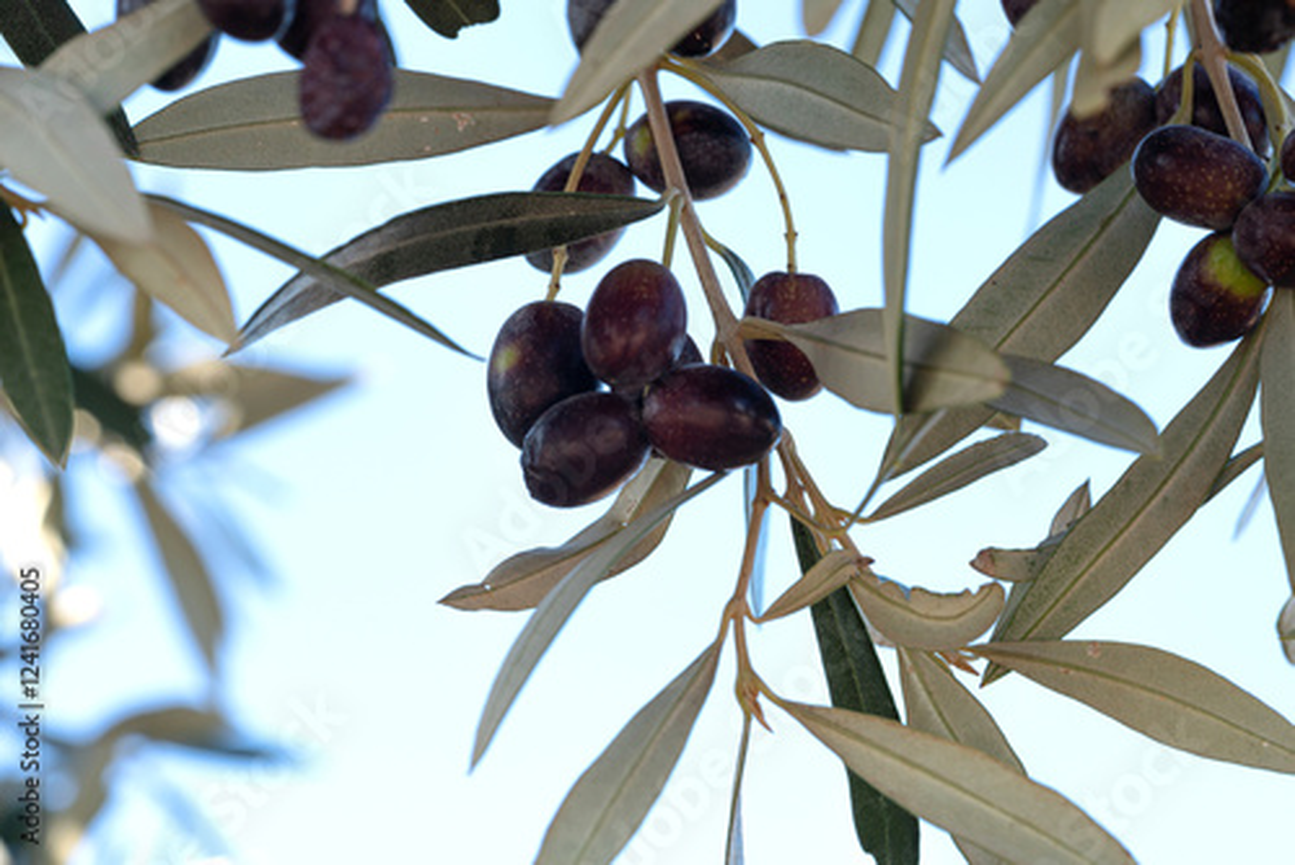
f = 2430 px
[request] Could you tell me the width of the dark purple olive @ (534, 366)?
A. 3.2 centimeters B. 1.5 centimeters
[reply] B. 1.5 centimeters
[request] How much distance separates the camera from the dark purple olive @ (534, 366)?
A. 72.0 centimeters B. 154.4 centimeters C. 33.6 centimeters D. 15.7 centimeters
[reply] C. 33.6 centimeters
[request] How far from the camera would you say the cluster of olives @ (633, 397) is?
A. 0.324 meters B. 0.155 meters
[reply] A. 0.324 meters
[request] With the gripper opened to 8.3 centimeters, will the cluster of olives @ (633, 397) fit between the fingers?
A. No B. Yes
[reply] B. Yes
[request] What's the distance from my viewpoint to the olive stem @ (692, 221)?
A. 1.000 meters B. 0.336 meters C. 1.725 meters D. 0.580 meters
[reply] B. 0.336 meters
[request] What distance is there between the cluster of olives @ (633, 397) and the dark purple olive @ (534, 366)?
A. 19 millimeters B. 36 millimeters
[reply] A. 19 millimeters
